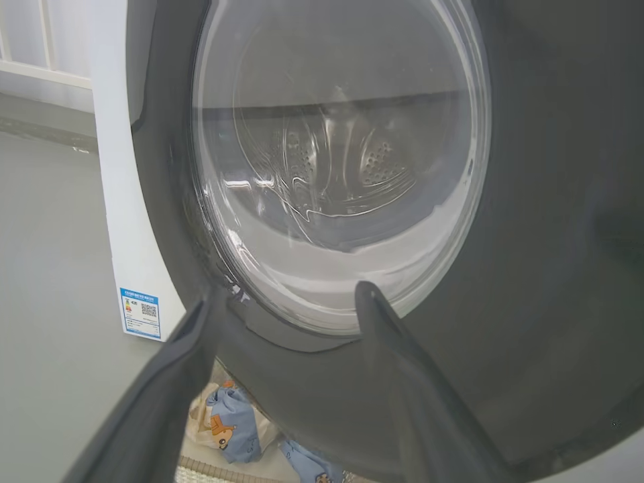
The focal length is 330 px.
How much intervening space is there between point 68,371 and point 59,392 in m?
0.04

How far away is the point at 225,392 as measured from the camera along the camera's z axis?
1.486 ft

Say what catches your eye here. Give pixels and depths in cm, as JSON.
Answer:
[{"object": "blue label", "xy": [140, 312], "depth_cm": 54.7}]

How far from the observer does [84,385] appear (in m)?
0.50

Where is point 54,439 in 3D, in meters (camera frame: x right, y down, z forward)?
(-0.373, 0.278, 0.432)

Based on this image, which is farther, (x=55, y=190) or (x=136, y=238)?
(x=55, y=190)

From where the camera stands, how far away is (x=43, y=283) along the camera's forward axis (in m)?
0.63

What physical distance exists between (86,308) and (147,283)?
22.1 centimetres

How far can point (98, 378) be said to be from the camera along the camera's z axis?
52.0cm

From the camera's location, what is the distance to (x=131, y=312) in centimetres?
54.8

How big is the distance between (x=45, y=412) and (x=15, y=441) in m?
0.05

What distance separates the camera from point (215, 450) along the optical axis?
17.66 inches

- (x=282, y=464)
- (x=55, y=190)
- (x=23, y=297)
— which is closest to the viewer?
(x=282, y=464)

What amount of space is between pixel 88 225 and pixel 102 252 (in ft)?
0.44

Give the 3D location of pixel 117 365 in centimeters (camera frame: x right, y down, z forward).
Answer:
(-34.8, 21.3, 54.6)

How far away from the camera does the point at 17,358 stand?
0.50 meters

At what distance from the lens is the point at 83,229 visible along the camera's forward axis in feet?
2.61

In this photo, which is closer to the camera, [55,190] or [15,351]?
[15,351]
